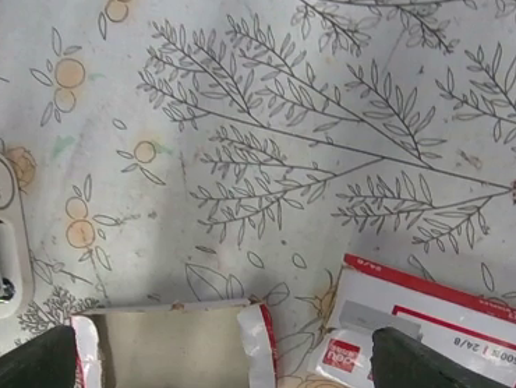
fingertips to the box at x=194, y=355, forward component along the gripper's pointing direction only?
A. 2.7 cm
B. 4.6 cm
A. 2.7 cm
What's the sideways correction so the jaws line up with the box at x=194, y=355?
Left: 1.1 cm.
